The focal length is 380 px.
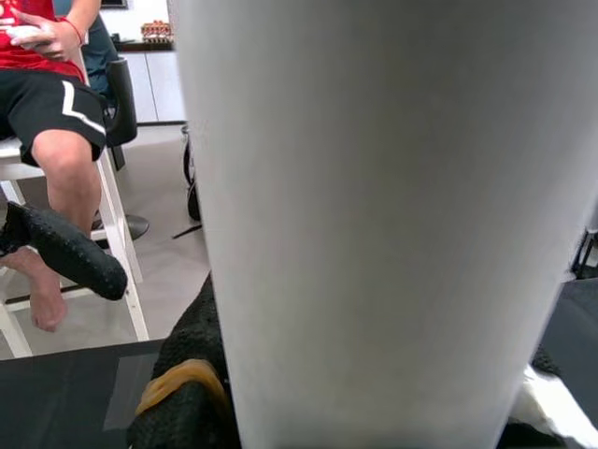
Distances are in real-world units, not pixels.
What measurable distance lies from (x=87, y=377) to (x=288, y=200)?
259mm

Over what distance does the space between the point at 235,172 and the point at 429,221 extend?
1.41 inches

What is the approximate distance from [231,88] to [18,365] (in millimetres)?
299

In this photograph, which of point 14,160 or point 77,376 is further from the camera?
point 14,160

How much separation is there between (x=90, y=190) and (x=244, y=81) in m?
0.980

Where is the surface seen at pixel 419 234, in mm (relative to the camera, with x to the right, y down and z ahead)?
(21, 3, 65)

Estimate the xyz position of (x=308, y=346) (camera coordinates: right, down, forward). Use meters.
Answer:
(0.002, 0.026, 0.078)

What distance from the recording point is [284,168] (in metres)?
0.066

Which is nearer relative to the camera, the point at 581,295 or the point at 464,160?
the point at 464,160

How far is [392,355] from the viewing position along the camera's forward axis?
76 millimetres

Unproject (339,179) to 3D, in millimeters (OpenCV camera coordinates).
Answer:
(7, -7, 64)

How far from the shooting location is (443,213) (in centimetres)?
6.4

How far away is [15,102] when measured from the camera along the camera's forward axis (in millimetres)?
965

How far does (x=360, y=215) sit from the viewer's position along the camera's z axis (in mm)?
65

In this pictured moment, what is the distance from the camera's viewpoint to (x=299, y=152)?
64mm

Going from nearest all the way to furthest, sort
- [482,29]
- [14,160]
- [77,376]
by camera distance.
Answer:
1. [482,29]
2. [77,376]
3. [14,160]

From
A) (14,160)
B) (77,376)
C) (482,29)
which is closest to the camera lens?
(482,29)

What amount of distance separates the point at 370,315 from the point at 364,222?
0.77 inches

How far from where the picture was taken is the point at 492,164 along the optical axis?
2.41 inches

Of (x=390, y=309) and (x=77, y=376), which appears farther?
(x=77, y=376)

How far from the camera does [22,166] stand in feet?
3.171

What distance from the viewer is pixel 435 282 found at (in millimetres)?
69
